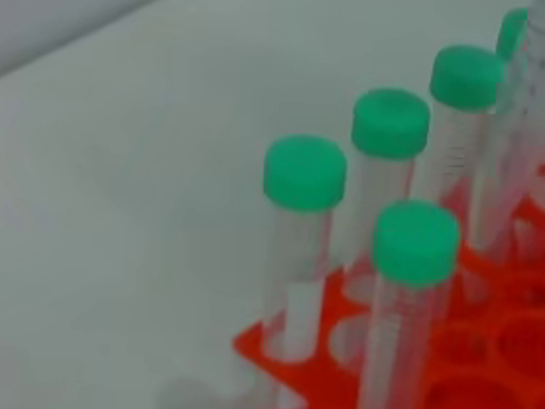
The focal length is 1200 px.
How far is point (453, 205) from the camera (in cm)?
37.1
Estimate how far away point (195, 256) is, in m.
0.445
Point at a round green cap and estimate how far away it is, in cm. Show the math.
Pixel: (416, 234)
Endpoints: (374, 243), (459, 243)
Span in pixels = 459 - 374 = 85 px
Physical span ≈ 2.0 cm
Distance = focal length × physical span / span in pixels = 1200 × 2.0 / 85 = 28.2 cm
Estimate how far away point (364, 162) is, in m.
0.319
